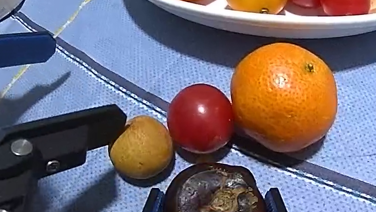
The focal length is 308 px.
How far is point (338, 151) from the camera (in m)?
0.137
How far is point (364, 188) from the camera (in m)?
0.126
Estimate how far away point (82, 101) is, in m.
0.170
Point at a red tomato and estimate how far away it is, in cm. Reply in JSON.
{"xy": [199, 118], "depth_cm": 12.5}
